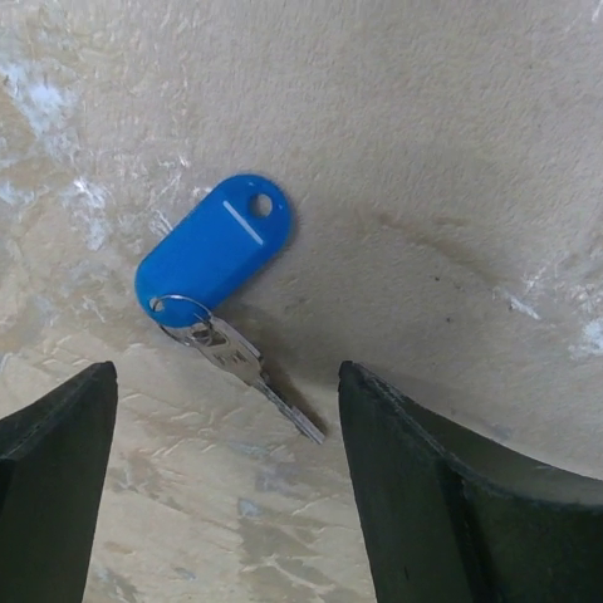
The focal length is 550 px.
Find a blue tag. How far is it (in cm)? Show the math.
Location: (233, 233)
Edges: (150, 315), (278, 188)
Apparent size = √((278 - 150)² + (315 - 188)²) = 180 px
Physical size ≈ 4.9 cm
Distance = focal length × physical size / apparent size = 550 × 4.9 / 180 = 15.0 cm
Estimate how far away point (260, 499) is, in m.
0.187
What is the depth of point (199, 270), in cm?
14.1
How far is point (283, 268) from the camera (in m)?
0.145
